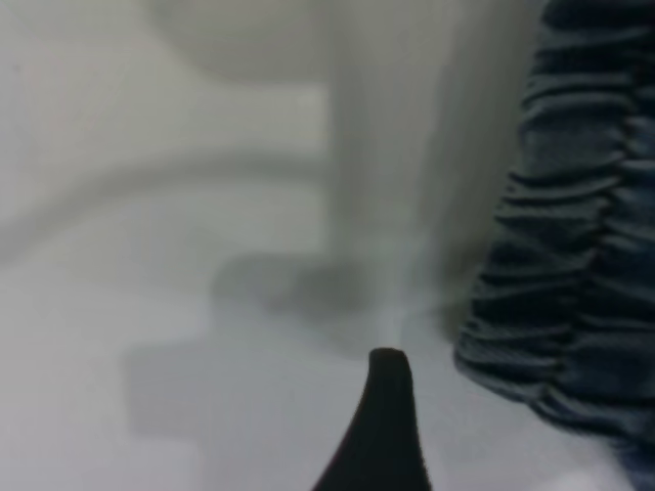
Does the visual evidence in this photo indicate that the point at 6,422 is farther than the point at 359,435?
Yes

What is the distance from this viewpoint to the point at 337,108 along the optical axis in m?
0.121

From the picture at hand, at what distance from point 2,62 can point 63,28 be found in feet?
0.042

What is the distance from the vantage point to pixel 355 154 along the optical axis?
12.4 centimetres

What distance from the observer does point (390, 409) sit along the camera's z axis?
101 millimetres

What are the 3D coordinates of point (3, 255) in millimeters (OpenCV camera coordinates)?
(-65, 0, 125)

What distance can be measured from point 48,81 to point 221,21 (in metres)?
0.033

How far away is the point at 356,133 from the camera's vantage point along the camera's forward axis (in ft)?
0.401

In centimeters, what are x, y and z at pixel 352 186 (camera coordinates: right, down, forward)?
(0.4, -1.3, 12.5)

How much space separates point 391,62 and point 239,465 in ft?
0.299

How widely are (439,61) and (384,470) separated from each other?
7.6 centimetres

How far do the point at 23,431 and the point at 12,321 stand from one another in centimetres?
2.5

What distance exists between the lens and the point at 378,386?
0.109m

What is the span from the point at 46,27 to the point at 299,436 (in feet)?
0.312

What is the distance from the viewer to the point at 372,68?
120 millimetres

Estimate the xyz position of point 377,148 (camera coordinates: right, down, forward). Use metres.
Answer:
(0.008, -0.021, 0.124)

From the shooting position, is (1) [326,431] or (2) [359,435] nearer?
(2) [359,435]

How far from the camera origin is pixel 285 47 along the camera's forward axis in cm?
11.8

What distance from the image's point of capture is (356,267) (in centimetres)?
13.0

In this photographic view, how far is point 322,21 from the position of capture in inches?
4.62
